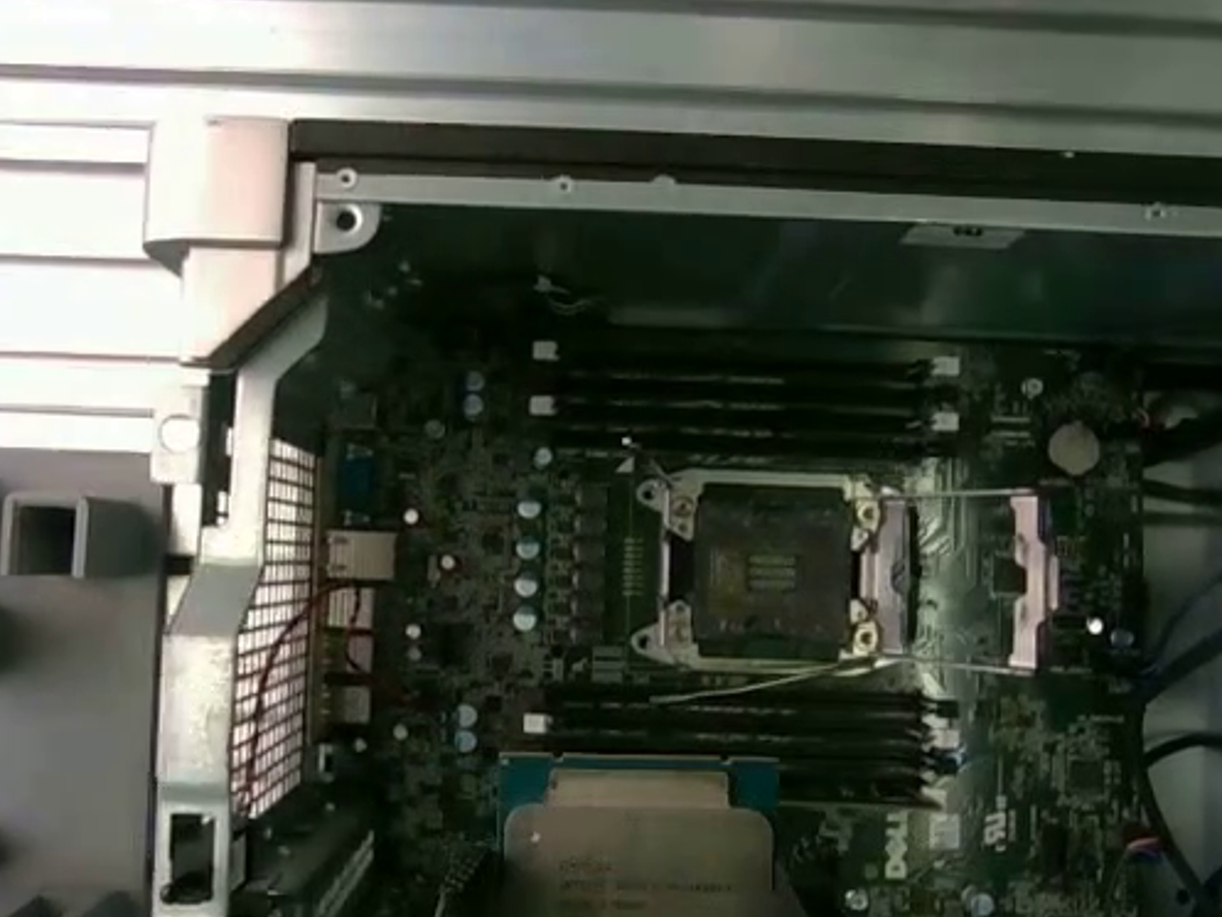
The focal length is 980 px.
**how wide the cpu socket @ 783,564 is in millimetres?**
93mm

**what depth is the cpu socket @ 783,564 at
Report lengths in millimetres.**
367mm

